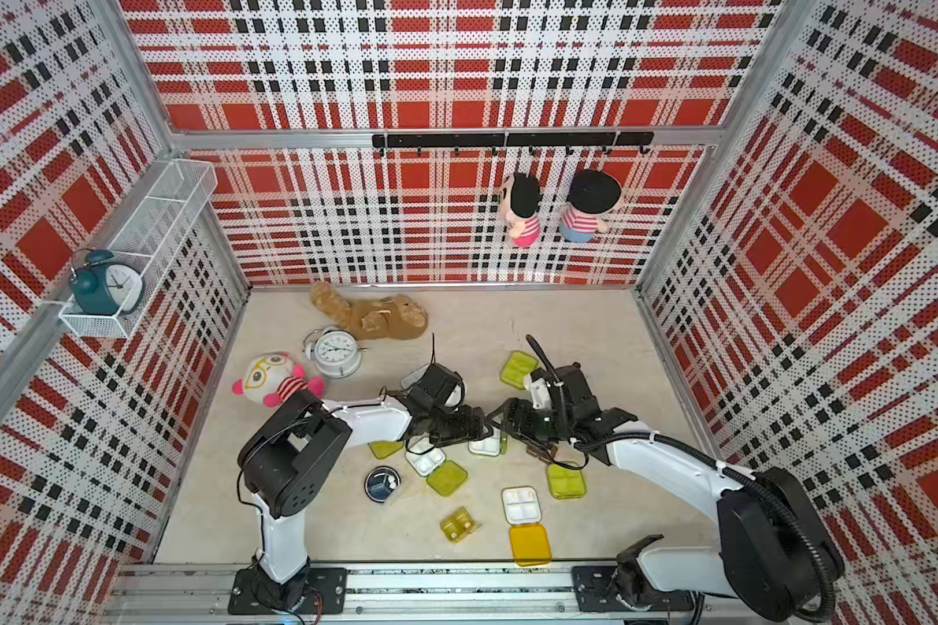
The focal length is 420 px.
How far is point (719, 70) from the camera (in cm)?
83.1
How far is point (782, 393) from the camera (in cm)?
80.0
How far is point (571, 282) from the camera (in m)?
1.262
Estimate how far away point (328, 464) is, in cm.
51.0
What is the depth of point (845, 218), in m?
0.676
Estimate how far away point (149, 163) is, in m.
0.870
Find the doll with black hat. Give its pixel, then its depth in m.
(593, 193), 0.943 m
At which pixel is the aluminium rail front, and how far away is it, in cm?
(445, 594), 76.2 cm
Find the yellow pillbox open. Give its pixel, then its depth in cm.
(523, 513), 83.5 cm
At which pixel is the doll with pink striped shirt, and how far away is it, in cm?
(521, 197), 97.1 cm
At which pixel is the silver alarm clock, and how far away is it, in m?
(335, 352), 1.047 m
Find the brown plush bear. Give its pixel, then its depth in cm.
(399, 317), 103.9 cm
